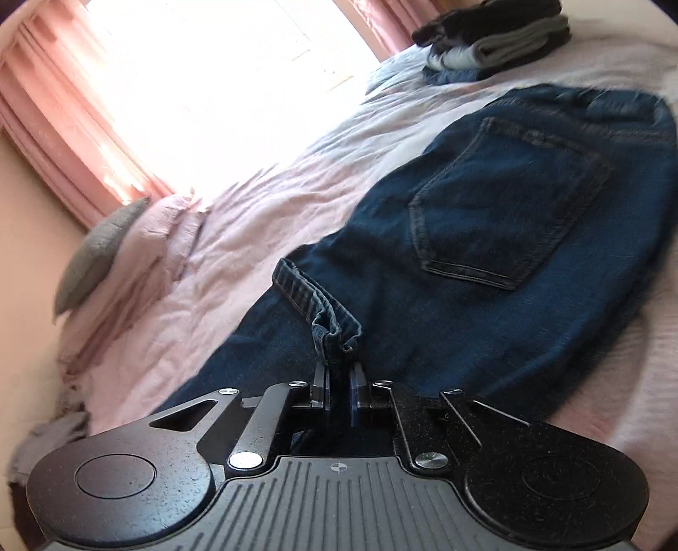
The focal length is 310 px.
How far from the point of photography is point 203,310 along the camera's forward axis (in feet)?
1.604

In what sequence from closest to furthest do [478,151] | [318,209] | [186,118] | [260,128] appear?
[478,151] < [318,209] < [186,118] < [260,128]

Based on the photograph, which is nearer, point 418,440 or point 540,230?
point 418,440

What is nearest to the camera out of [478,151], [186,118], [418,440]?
[418,440]

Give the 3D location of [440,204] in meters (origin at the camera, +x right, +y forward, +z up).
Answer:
(0.072, 0.206, 0.061)

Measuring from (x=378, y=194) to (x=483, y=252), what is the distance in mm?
121

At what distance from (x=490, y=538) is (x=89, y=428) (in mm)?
832

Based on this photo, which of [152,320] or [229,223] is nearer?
[152,320]

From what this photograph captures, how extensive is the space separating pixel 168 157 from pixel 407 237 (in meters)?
1.884

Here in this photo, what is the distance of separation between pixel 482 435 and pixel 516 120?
234mm

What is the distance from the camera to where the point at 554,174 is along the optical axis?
15.3cm

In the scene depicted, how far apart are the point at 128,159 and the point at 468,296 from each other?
2.033 metres

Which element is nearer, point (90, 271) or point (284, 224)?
point (284, 224)

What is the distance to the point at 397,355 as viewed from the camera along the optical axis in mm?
169

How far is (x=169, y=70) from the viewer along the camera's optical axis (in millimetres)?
1762

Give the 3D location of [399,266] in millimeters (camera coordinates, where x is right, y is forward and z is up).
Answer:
(40, 203, 17)

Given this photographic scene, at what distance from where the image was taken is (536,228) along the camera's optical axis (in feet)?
0.497

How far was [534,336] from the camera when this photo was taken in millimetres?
125

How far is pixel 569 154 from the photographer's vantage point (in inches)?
5.89

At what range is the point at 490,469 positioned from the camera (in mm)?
50

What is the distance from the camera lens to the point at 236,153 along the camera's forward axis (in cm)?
236.7

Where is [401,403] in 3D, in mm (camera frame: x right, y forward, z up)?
(18, 86, -32)

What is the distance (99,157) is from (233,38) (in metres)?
1.432
